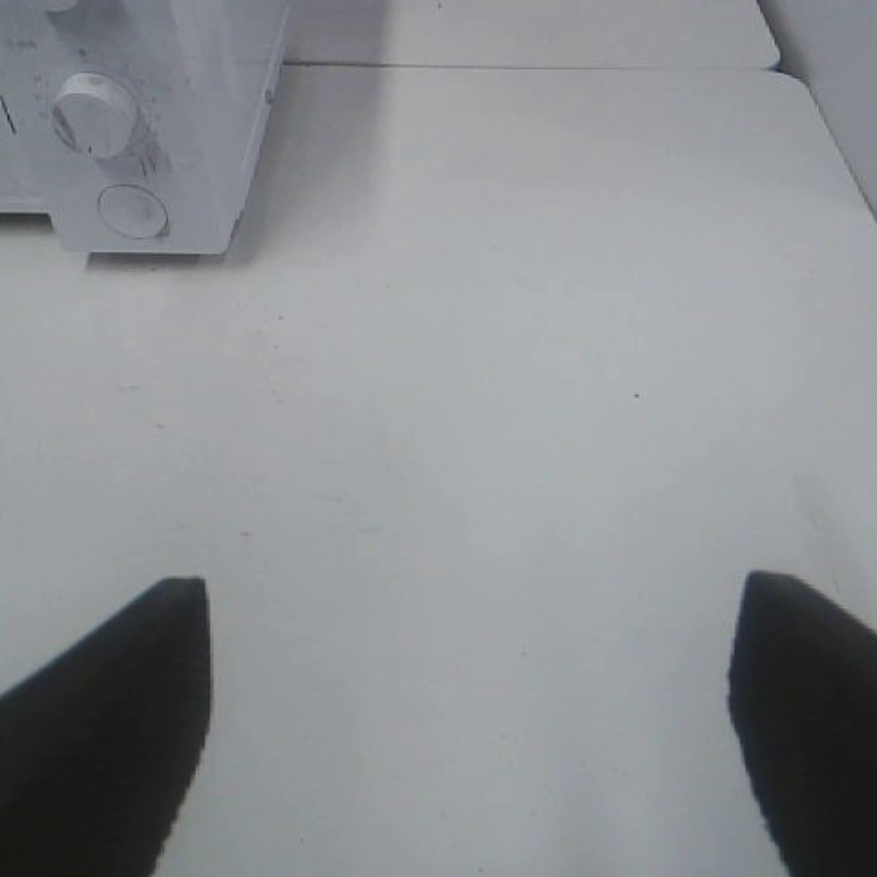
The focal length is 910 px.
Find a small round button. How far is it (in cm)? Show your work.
Position in the image: (134, 211)
Edges: (99, 211), (165, 211)
Apparent size = 165 − 99 = 66 px
Real size ≈ 3.5 cm
Distance from the camera = focal length × real size / apparent size = 910 × 3.5 / 66 = 48.3 cm
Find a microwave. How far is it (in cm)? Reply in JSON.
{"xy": [110, 117], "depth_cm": 43.9}
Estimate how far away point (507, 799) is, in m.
0.343
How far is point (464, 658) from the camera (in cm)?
37.9
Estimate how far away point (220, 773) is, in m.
0.349
